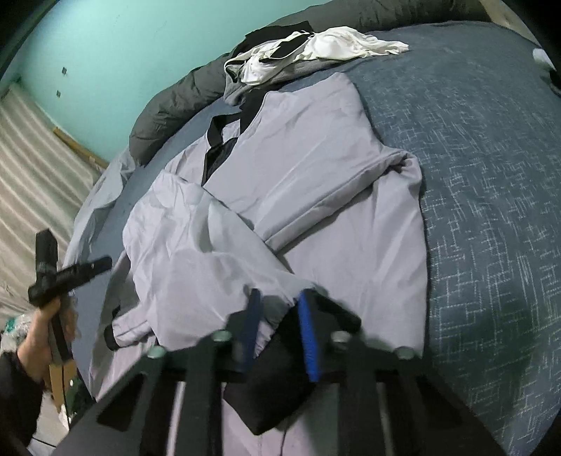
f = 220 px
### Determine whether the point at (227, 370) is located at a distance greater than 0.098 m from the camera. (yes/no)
No.

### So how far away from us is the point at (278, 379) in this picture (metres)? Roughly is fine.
0.10 m.

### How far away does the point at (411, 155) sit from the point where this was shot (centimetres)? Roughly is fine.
13 cm.

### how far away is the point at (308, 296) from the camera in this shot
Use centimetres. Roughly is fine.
11 cm.

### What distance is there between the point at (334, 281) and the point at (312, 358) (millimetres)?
74 mm.

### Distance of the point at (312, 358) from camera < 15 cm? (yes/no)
Yes.

